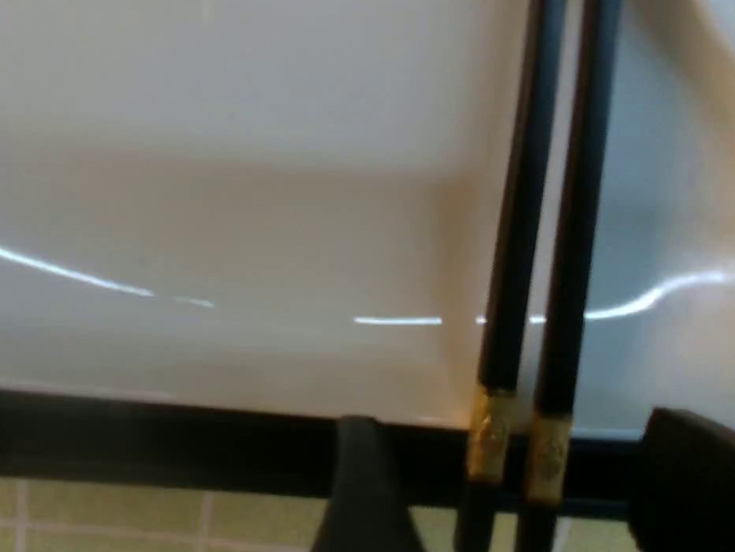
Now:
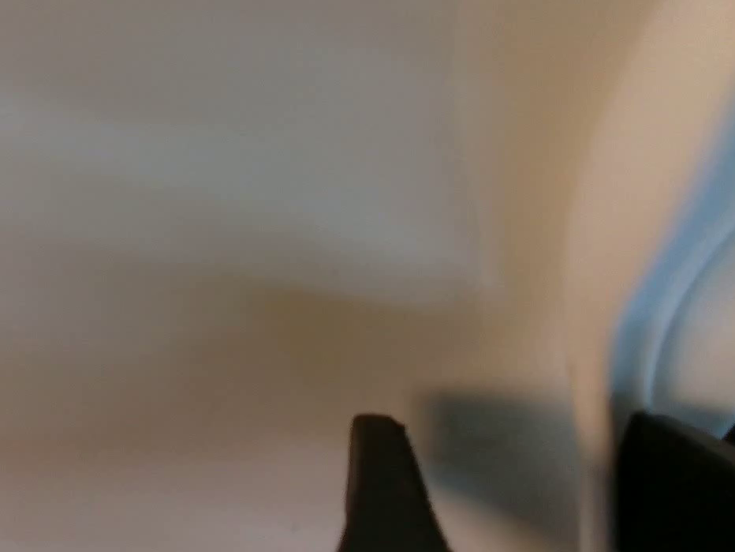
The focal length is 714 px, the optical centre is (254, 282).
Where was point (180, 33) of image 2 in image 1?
out of view
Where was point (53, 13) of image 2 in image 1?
out of view
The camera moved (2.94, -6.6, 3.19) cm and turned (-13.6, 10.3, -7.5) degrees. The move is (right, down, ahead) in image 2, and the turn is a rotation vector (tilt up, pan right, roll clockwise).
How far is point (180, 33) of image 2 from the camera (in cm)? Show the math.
Same point in image 1: out of view, so can't triangulate
Depth by eye ≈ 9.8 cm
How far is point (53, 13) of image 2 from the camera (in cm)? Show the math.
Same point in image 1: out of view, so can't triangulate
Depth by eye ≈ 9.5 cm
